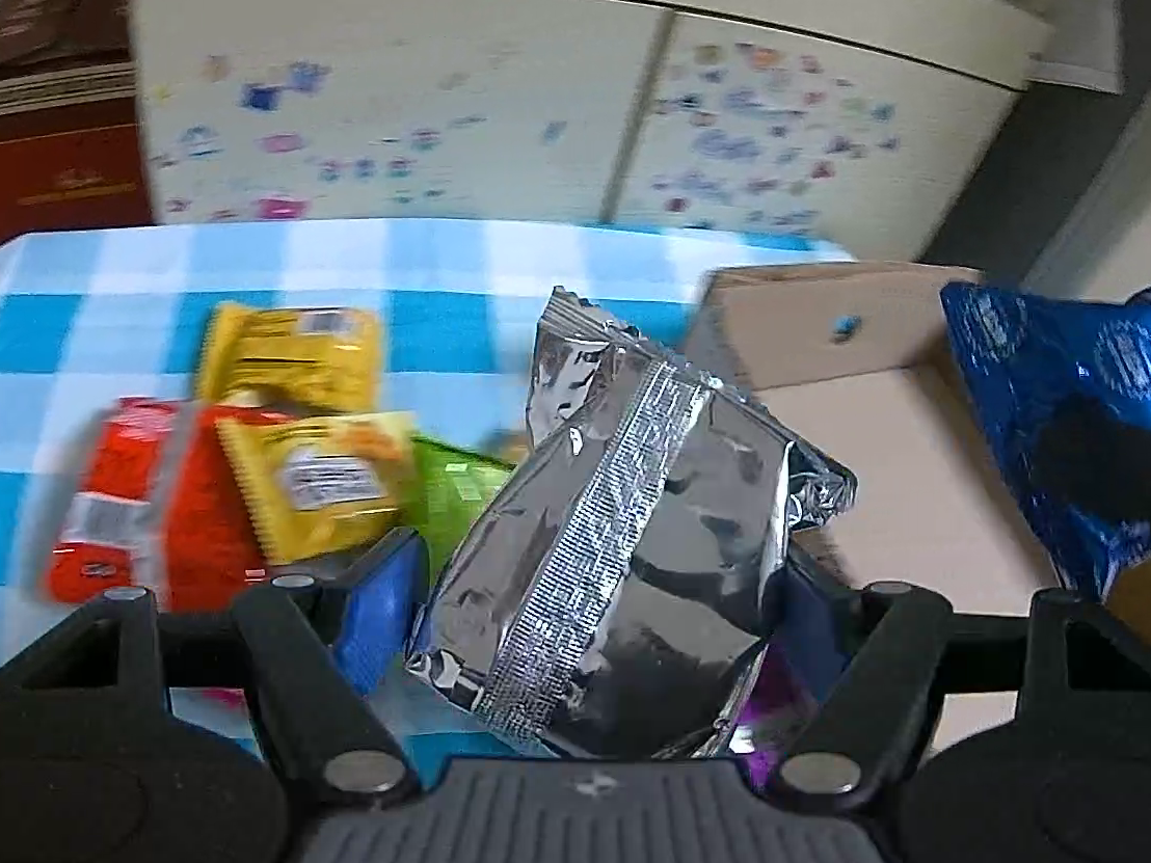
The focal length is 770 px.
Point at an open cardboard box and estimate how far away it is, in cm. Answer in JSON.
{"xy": [826, 331], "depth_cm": 37.9}
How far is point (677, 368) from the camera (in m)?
0.141
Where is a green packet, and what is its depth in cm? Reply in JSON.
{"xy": [452, 497], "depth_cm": 26.5}
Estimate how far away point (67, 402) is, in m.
0.300
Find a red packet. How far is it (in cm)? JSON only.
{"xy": [139, 506], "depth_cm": 24.5}
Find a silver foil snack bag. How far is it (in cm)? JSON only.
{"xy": [618, 570], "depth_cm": 12.4}
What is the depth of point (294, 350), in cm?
32.3
